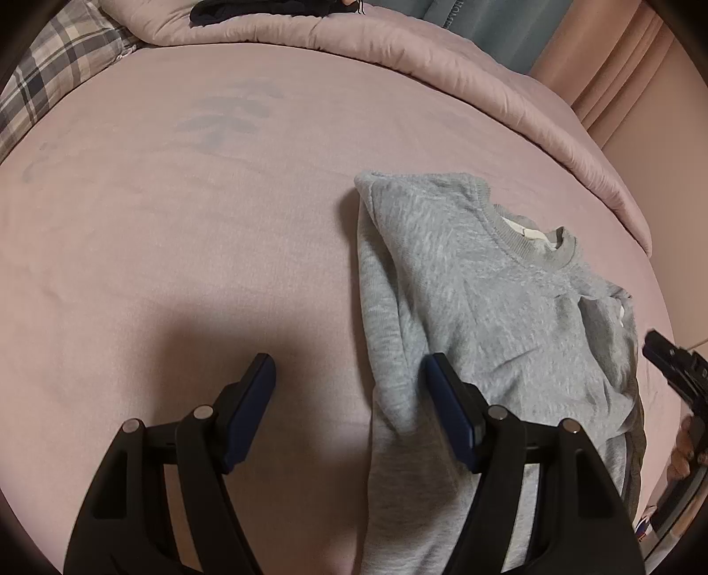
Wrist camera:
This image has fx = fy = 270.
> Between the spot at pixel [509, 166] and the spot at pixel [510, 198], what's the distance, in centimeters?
Approx. 9 cm
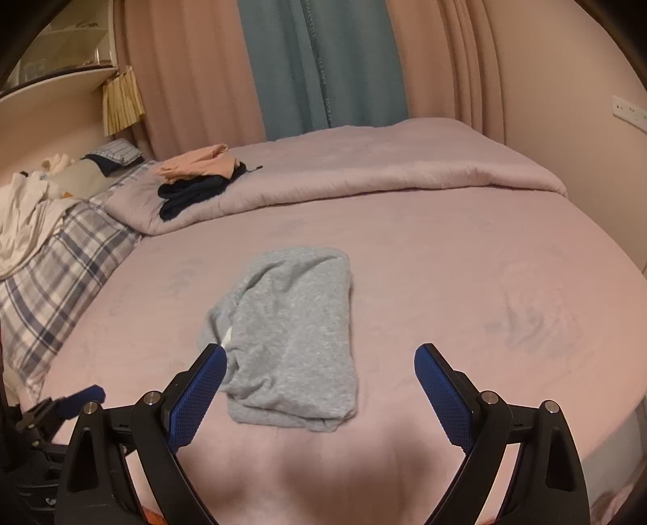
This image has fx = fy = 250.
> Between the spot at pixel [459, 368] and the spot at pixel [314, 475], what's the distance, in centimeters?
Approx. 21 cm
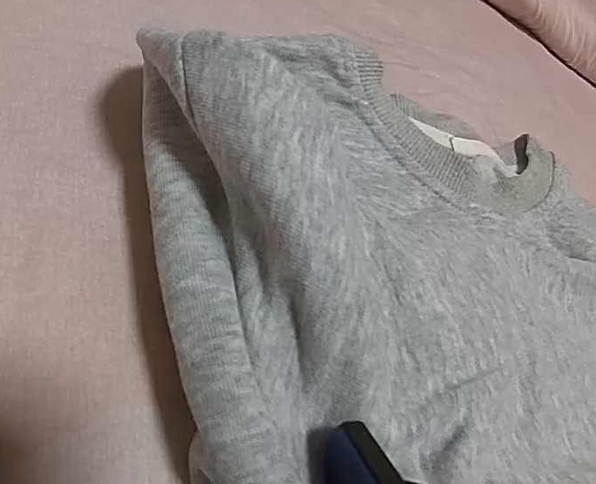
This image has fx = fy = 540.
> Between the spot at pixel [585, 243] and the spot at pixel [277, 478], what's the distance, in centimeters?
Approx. 24 cm
